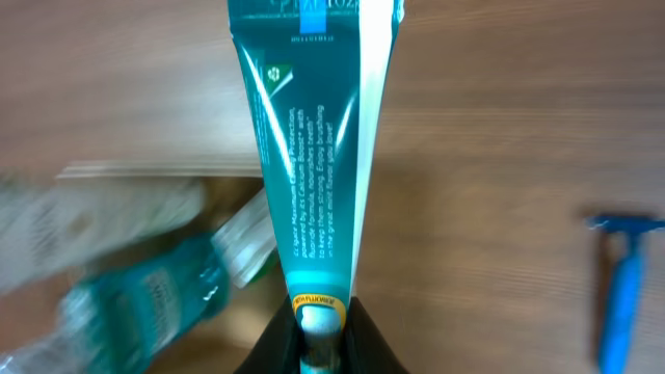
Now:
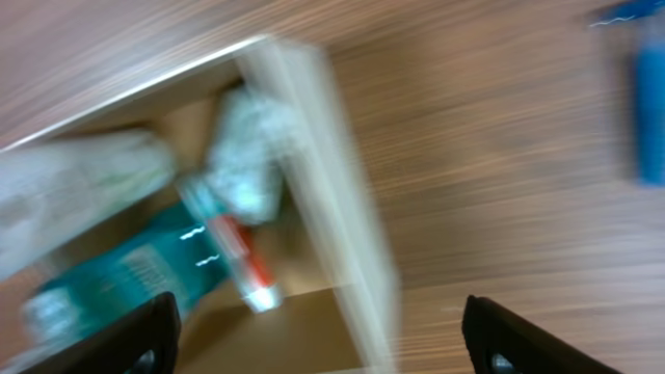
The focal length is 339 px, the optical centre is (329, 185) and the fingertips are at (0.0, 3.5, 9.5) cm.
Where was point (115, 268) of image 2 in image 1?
[137, 286]
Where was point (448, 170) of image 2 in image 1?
[430, 294]
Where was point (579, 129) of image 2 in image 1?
[556, 301]
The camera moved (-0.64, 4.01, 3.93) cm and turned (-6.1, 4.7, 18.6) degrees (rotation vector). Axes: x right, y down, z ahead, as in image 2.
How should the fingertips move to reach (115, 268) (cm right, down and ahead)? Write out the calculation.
Same point in image 1: (137, 286)
Lens distortion: small
With the camera's turn undone = (137, 286) rotated by (6.1, -4.7, -18.6) degrees = (144, 312)
Parallax in y = 312 - 268 = 44 px
Pixels from centre = 312 - 185 = 127 px
Depth = (focal length × move down - pixels from centre × move ahead) / parallax = (339 × 4.01 - 127 × 3.93) / 44 = (1359.39 - 499.11) / 44 = 860.28 / 44 = 19.6 cm
Right of the camera ≈ -12.5 cm
Down from the camera ≈ 4.9 cm
From the fingertips = (right, down, depth) - fingertips = (-12.5, 4.9, 19.6) - (0.0, 3.5, 9.5) = (-12.5, 1.4, 10.1) cm
Would closing now pinch that exact spot? no
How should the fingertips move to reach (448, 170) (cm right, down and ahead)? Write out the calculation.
Same point in image 1: (430, 294)
Lens distortion: small
With the camera's turn undone = (430, 294) rotated by (6.1, -4.7, -18.6) degrees = (421, 222)
Parallax in y = 222 - 170 = 52 px
Pixels from centre = 222 - 185 = 37 px
Depth = (focal length × move down - pixels from centre × move ahead) / parallax = (339 × 4.01 - 37 × 3.93) / 52 = (1359.39 - 145.41) / 52 = 1213.98 / 52 = 23.3 cm
Right of the camera = (x - centre x) × depth / focal length = (448 - 329) × 23.3 / 339 = 8.2 cm
Down from the camera = (y - centre y) × depth / focal length = (170 - 185) × 23.3 / 339 = -1.0 cm
From the fingertips = (right, down, depth) - fingertips = (8.2, -1.0, 23.3) - (0.0, 3.5, 9.5) = (8.2, -4.5, 13.8) cm
Would closing now pinch that exact spot? no
